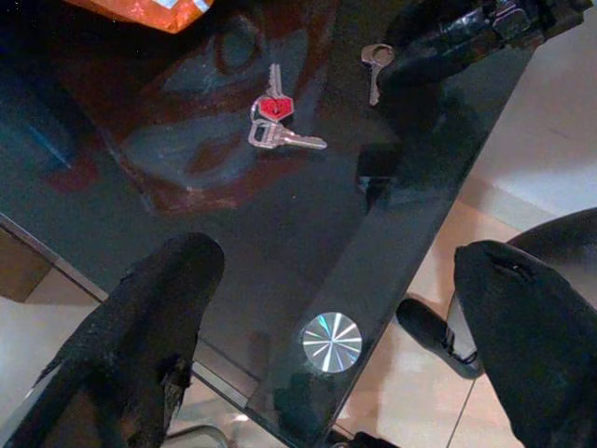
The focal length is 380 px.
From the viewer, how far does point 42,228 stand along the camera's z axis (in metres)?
0.21

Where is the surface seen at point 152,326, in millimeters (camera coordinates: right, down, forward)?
(-26, 18, 65)

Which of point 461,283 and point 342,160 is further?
point 342,160

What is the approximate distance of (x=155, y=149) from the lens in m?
0.22

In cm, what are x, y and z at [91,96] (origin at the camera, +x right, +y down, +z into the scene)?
(-13.6, -8.1, 23.9)

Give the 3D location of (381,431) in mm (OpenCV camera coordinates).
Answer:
(139, 373, 665)

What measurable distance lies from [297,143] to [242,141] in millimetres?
33

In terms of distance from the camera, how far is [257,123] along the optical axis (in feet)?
0.75

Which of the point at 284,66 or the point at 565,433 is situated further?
the point at 284,66

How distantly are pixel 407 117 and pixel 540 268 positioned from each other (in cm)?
17.8

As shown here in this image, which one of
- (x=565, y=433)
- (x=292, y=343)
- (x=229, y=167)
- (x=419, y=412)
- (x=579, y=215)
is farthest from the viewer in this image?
(x=419, y=412)

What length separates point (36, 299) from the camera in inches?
29.87

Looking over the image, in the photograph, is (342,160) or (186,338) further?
(342,160)

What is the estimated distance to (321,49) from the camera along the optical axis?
25.5 cm

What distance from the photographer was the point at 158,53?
0.25 meters

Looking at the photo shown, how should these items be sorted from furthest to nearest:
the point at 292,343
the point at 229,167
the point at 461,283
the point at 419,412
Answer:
the point at 419,412
the point at 229,167
the point at 292,343
the point at 461,283

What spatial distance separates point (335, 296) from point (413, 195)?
76 millimetres

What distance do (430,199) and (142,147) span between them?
0.17 m

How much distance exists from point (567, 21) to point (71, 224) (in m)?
0.27

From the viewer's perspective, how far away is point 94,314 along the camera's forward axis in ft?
0.21

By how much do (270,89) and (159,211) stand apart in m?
0.10

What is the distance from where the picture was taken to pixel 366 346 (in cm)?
18.8

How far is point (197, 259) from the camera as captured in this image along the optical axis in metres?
0.09
